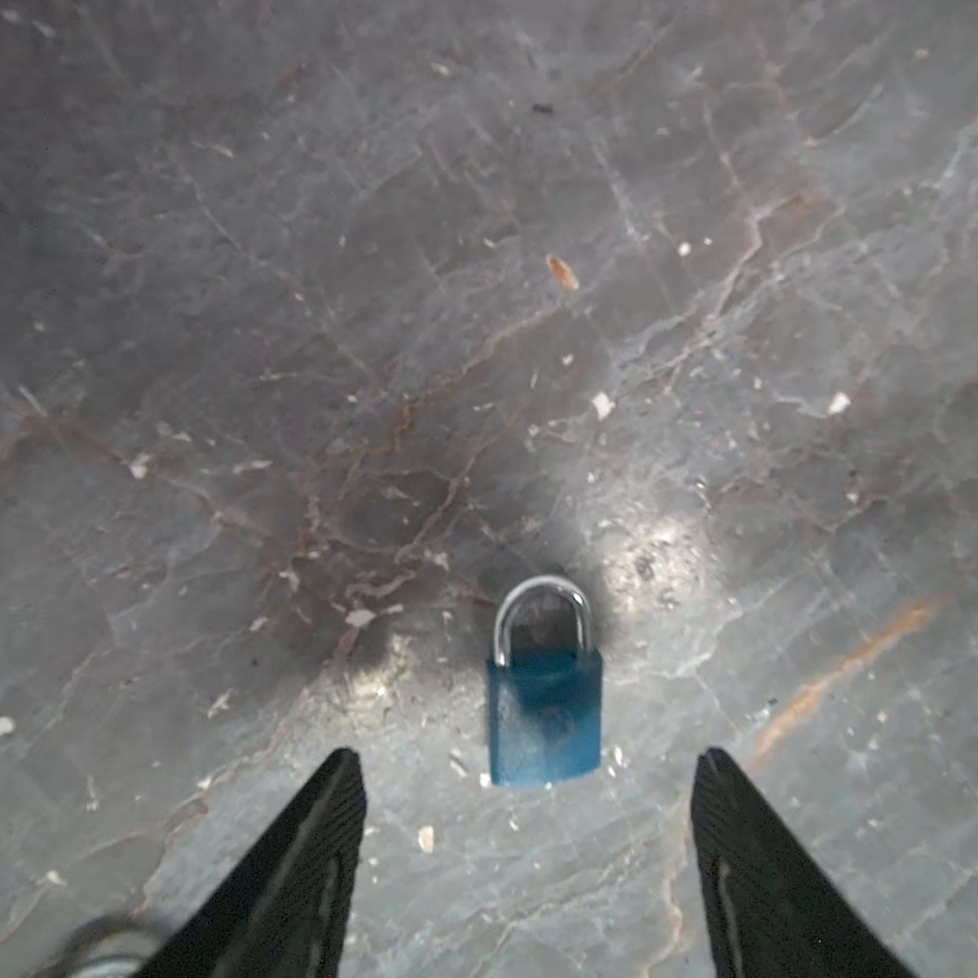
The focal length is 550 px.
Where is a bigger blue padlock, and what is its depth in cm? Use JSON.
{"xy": [544, 687], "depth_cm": 11.1}
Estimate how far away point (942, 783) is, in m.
0.15
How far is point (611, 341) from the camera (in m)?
0.11
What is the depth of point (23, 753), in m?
0.11
